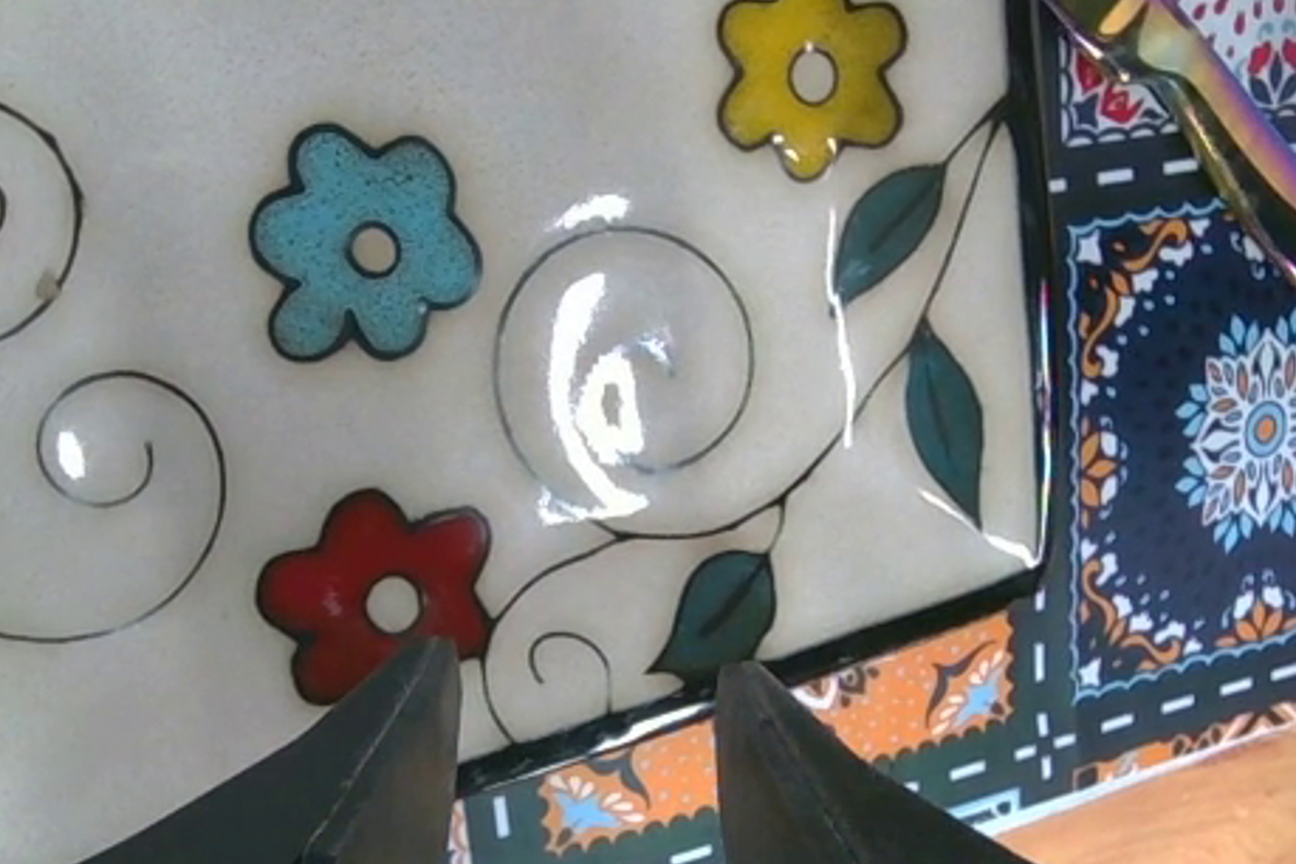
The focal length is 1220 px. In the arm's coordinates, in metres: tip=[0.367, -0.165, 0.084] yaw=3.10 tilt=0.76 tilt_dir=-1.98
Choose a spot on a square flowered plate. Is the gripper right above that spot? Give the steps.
Square flowered plate: pixel (343, 241)
Where the gripper would land: (473, 573)
Error right in the picture ≈ -0.020 m
Error up in the picture ≈ 0.053 m
Picture right, in the arm's axes = (cos(yaw), sin(yaw)) = (cos(3.10), sin(3.10)) = (-0.999, 0.042)
Picture up, in the arm's axes = (-sin(yaw), cos(yaw)) = (-0.042, -0.999)
Move = error right × picture right + error up × picture up = -0.020 × (-0.999, 0.042) + 0.053 × (-0.042, -0.999) = (0.018, -0.054) m
Target = tip + move = (0.367, -0.165) + (0.018, -0.054) = (0.385, -0.219) m
Distance to move = √(0.018² + (-0.054)²) = 0.057 m
Lined up (within 0.02 m)? 0.057 ≥ 0.02, so no
